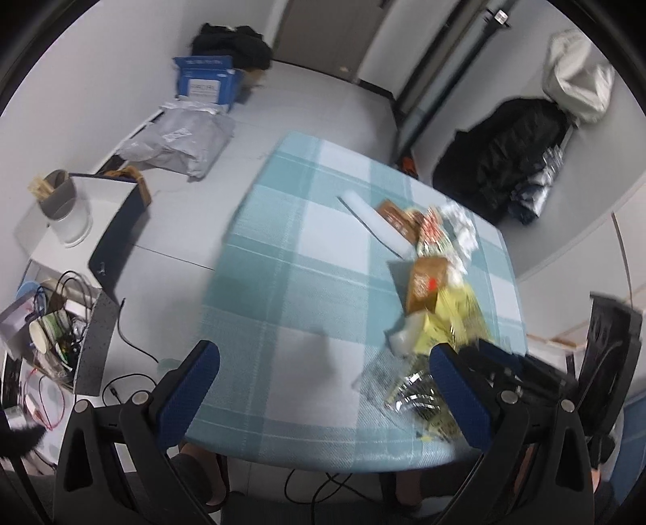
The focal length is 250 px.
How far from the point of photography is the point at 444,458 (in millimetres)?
178

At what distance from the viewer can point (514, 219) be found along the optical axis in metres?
0.500

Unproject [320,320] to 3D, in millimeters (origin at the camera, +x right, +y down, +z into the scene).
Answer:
(-2, 37, 206)

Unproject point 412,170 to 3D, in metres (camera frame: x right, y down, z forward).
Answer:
(0.429, -0.509, 1.069)

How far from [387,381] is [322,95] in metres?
1.821

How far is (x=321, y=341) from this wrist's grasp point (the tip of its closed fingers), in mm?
70

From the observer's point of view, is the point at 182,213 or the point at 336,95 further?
the point at 336,95

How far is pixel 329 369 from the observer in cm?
18.9

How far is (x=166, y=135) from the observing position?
61.3 centimetres

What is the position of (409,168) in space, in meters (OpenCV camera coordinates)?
(0.414, -0.515, 1.064)

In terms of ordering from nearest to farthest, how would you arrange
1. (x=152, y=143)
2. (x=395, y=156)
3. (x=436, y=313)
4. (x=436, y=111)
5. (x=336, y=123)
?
(x=436, y=313) < (x=152, y=143) < (x=436, y=111) < (x=395, y=156) < (x=336, y=123)

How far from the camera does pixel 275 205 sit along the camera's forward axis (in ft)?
0.798

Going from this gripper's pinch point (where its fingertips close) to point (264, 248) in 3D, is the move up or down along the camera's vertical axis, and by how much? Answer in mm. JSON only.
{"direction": "up", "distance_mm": 60}

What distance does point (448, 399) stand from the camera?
0.269 feet

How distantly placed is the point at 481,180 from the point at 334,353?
1.776ft

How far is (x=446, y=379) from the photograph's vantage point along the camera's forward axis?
8.6cm

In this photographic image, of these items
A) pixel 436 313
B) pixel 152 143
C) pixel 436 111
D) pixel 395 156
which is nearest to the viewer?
pixel 436 313

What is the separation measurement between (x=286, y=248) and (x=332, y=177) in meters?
0.126

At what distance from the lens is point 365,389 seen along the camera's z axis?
19.1 cm

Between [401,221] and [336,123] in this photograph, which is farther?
[336,123]

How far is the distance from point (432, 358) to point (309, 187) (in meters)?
0.227

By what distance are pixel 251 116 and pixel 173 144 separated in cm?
57.0

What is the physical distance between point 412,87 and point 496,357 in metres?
2.156

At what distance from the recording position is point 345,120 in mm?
1280

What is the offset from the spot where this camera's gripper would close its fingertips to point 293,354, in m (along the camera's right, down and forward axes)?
(-0.023, 0.026, 0.055)

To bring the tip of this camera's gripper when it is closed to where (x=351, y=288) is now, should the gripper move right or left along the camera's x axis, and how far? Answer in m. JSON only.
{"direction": "right", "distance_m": 0.027}

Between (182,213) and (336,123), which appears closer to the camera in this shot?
(182,213)
